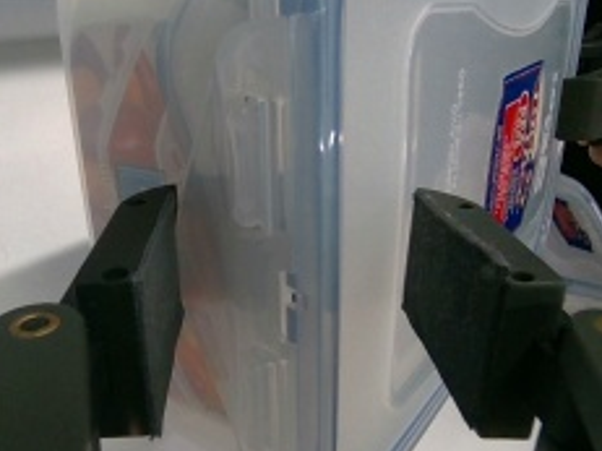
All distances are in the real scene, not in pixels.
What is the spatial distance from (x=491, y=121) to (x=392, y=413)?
0.101 m

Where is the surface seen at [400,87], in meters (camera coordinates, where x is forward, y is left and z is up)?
(0.128, -0.022, 0.030)

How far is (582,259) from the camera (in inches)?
13.21

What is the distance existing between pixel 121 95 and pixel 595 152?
0.827ft

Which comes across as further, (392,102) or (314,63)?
(392,102)

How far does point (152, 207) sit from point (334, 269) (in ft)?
0.122

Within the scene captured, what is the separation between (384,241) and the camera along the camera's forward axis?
13.9 centimetres

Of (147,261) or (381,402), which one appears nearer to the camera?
(147,261)

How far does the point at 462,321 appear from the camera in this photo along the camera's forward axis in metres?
0.095

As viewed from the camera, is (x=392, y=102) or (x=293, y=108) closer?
(x=293, y=108)

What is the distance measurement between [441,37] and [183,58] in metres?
0.069

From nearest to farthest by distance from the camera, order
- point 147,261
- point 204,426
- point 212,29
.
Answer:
1. point 147,261
2. point 212,29
3. point 204,426

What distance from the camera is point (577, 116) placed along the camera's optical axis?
22.0 cm

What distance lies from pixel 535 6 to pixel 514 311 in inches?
6.32

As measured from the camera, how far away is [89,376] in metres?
0.066

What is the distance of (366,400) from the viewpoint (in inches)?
5.78

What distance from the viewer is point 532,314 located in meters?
0.084

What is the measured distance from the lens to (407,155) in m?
0.145

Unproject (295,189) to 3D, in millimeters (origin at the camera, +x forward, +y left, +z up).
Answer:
(103, 1, 7)

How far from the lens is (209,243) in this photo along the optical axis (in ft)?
0.418

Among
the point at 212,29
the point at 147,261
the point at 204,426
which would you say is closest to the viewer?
the point at 147,261

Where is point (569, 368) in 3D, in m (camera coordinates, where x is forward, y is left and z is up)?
(0.075, -0.035, -0.019)
